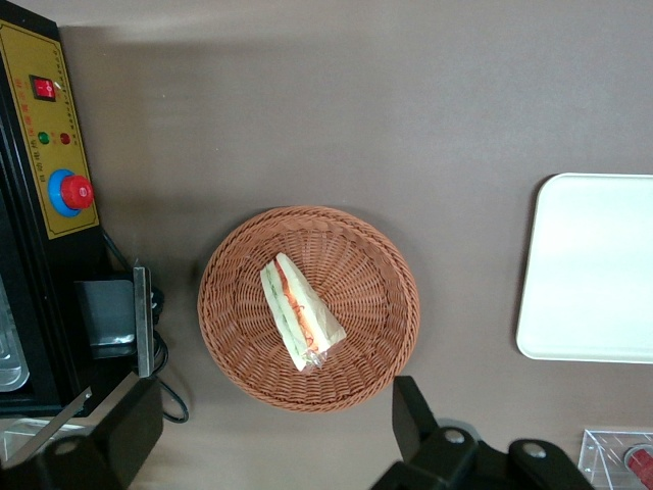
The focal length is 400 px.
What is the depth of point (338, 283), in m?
0.54
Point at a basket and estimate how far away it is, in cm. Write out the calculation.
Pixel: (357, 271)
Opposite edges: (198, 309), (418, 309)
Apparent size = 418 − 198 = 220 px
Physical size ≈ 28.9 cm
Depth = focal length × physical size ÷ apparent size = 400 × 28.9 ÷ 220 = 52.5 cm
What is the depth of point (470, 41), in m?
0.48
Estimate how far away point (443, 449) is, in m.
0.10
